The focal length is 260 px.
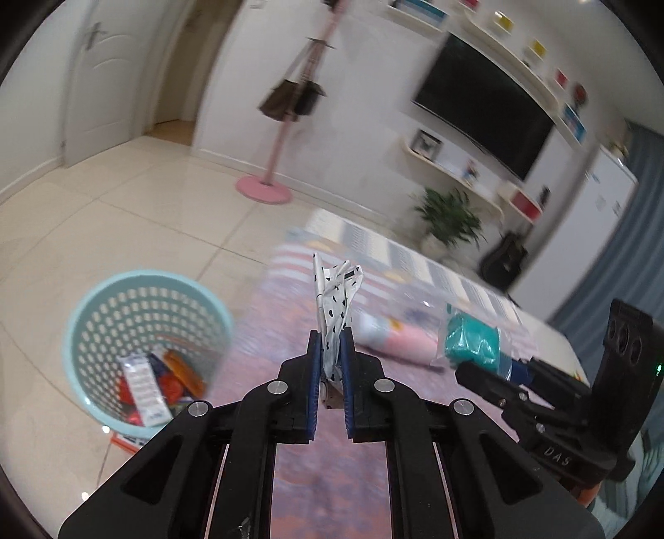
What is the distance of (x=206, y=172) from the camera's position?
145.8 cm

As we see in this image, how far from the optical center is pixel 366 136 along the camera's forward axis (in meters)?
1.50

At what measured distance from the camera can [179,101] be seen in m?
2.14

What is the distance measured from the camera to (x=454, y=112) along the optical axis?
1.27 m

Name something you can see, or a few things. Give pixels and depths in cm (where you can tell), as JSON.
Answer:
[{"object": "wrapper", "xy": [337, 303], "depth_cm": 11.1}, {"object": "basket", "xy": [83, 315]}]

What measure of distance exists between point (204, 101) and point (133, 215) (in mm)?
1081

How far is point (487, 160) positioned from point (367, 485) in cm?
200.2

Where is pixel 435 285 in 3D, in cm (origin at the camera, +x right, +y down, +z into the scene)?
(23.9, 2.7, 56.0)

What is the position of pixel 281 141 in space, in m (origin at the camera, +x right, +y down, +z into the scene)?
(-0.299, -0.780, 1.336)

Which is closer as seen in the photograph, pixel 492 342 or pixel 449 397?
pixel 492 342

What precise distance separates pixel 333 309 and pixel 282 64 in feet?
5.87

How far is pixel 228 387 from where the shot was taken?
21.7 cm

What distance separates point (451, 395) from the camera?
12.46 inches

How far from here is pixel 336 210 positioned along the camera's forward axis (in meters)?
1.74

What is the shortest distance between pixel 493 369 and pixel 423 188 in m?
1.77

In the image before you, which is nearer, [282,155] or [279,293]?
[279,293]

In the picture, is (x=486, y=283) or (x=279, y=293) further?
(x=486, y=283)

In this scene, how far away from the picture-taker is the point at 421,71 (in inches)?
46.91
